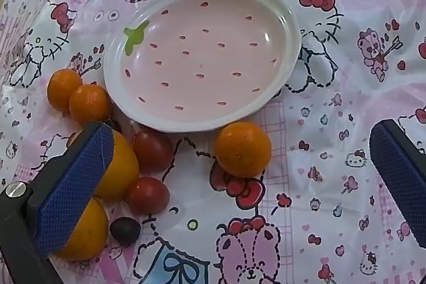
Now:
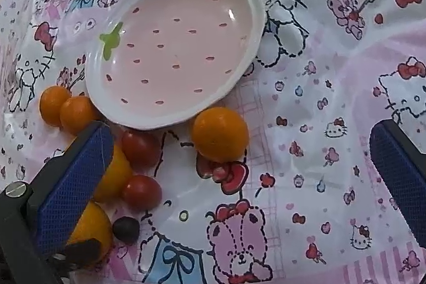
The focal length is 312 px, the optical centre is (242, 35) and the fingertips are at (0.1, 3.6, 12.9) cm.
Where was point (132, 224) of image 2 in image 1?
[132, 227]
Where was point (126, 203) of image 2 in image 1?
[128, 204]
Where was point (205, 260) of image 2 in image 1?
[211, 272]
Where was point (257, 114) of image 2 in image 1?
[280, 136]
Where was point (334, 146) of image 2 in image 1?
[353, 175]
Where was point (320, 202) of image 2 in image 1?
[336, 226]
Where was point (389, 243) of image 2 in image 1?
[392, 272]
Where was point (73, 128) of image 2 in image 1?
[82, 116]
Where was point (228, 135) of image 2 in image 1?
[254, 151]
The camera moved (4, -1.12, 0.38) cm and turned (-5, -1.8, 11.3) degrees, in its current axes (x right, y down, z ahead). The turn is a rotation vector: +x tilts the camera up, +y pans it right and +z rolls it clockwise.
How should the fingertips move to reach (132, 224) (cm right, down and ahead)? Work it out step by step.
In image 1: (132, 227)
Lens distortion: too large to triangulate
Depth by eye ≈ 20.4 cm
Right of the camera ≈ -8.8 cm
Down from the camera ≈ 15.1 cm
Offset = (right, down, depth) - fingertips = (-8.8, 15.1, 20.4) - (0.1, 3.6, 12.9) = (-8.9, 11.5, 7.5) cm
Would the fingertips close on that exact spot? no
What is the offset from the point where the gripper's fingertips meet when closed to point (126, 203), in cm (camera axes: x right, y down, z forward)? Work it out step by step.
In image 1: (128, 204)
Lens distortion: too large to triangulate
Depth by eye ≈ 22.4 cm
Right of the camera ≈ -9.8 cm
Down from the camera ≈ 14.2 cm
Offset = (right, down, depth) - fingertips = (-9.8, 14.2, 22.4) - (0.1, 3.6, 12.9) = (-9.9, 10.6, 9.5) cm
Would the fingertips close on that exact spot? no
